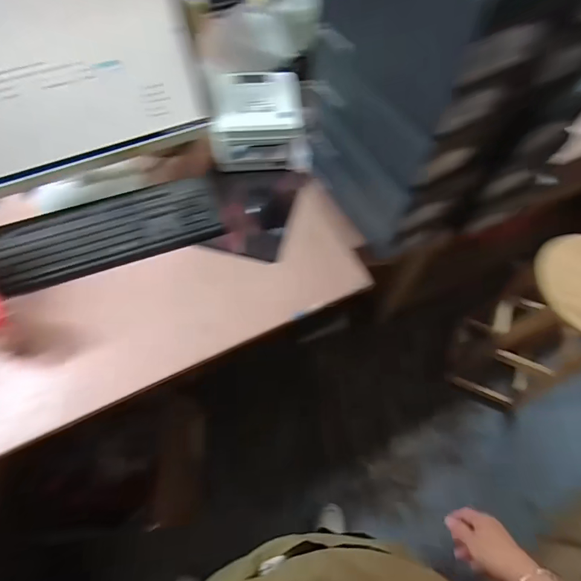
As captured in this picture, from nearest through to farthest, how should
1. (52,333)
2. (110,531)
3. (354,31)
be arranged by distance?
(354,31) < (52,333) < (110,531)

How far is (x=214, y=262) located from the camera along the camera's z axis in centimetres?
76.9

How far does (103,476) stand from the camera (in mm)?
1020

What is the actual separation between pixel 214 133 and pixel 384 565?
0.740 meters

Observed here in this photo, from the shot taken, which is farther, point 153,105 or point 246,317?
point 153,105

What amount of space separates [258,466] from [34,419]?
494 mm

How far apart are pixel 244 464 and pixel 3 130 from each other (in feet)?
2.736

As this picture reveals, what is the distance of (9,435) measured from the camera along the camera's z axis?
633 millimetres

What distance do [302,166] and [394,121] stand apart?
0.320 meters

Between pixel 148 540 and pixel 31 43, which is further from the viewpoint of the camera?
pixel 148 540

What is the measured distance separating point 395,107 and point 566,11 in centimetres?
20.9

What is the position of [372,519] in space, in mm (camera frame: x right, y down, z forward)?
(256, 712, 1177)

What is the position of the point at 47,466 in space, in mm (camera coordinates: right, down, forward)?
(-588, 426, 916)

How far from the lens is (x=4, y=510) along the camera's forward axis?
83.9 centimetres

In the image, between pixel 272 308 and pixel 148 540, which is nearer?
pixel 272 308

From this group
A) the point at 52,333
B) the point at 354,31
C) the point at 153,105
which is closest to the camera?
the point at 354,31

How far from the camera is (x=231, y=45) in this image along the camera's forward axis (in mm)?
955

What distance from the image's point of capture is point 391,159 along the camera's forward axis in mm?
597

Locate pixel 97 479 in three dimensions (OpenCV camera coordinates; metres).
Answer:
(-0.514, 0.503, 1.009)

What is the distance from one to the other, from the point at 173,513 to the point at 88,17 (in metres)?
1.037

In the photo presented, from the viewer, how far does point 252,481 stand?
905mm

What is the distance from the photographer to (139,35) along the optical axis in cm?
82.9

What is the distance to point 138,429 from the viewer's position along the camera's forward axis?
1.085 meters
